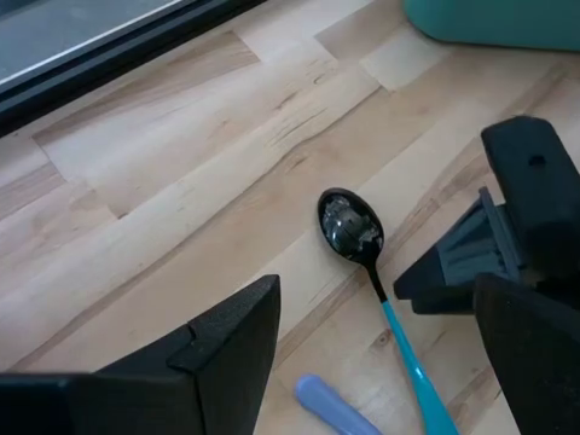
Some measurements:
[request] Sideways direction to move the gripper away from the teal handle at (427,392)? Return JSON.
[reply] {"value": "left"}
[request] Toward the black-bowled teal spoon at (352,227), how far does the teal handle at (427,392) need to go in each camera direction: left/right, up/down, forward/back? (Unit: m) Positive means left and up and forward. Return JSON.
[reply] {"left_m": 0.049, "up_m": 0.108, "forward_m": 0.021}
